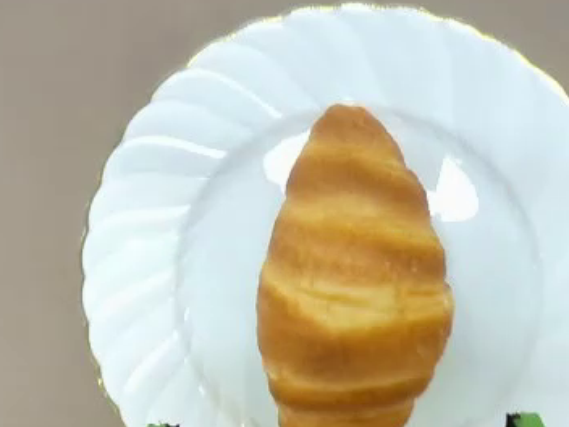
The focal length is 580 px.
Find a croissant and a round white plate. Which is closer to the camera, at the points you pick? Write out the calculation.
Croissant: at (354, 301), depth ~ 18.6 cm
Round white plate: at (516, 172), depth ~ 20.7 cm
Depths: 18.6 < 20.7
Closer to the camera: croissant
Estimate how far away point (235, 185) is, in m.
0.223
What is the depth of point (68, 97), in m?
0.231
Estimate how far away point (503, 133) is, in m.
0.205
